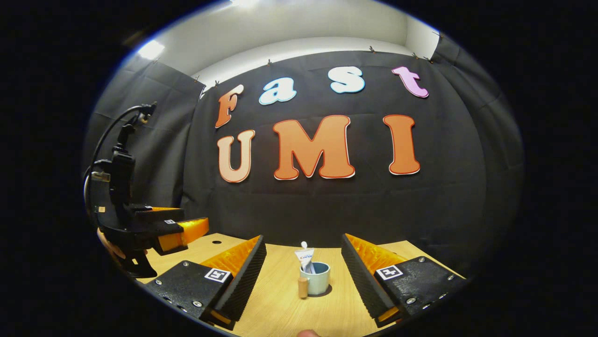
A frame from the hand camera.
> how far is the point at <209, 270> from the point at <241, 124> in real life
Round it.
The distance is about 89 cm.
> Find the distance between the point at <260, 64> and the point at <423, 205>. Round it.
~147 cm
> the depth at the point at <423, 205>? Round it.
The point at <423, 205> sits about 49 cm away.
> Pick the farther one: the point at <209, 270> or the point at <241, 124>.
The point at <241, 124> is deeper.
> Which one is closer up, the point at <283, 248> or the point at <260, 64>?
The point at <283, 248> is the nearer one.
